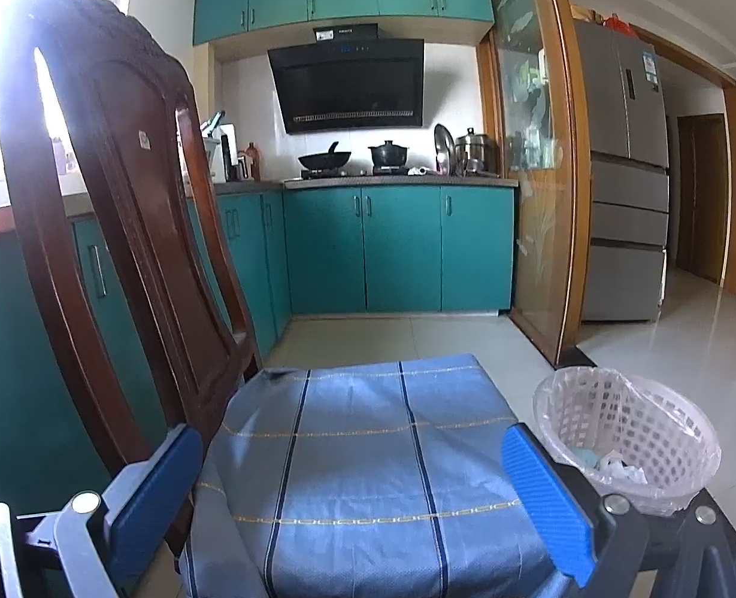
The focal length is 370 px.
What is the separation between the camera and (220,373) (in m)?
0.453

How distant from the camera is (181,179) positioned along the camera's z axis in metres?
0.438

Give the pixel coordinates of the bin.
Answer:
(659, 448)

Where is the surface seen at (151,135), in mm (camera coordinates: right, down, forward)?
(-263, -208, 365)

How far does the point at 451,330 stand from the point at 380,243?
1.954 feet

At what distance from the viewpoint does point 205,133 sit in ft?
3.606

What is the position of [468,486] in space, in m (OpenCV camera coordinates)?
(0.114, 0.206, 0.360)

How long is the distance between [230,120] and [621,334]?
2.858m

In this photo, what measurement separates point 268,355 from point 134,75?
1447 mm

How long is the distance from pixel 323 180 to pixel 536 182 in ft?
3.586

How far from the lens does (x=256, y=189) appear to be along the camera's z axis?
141.6 cm

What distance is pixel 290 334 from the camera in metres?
1.883

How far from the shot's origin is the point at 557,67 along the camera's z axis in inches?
46.20

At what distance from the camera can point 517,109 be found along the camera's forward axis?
5.714 feet

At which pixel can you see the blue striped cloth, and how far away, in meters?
(365, 477), 0.390 meters

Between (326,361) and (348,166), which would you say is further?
(348,166)

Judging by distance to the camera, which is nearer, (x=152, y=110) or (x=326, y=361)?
(x=152, y=110)

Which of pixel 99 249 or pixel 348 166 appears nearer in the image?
pixel 99 249

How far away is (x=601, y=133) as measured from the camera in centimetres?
157.5
